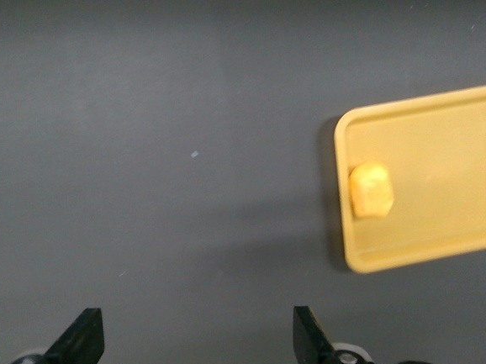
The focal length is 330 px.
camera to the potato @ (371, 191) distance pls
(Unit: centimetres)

Estimated at 48.1 centimetres.

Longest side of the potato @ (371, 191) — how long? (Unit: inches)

Looks like 3.3 inches.

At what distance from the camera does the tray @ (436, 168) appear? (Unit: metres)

Approximately 0.525 metres.

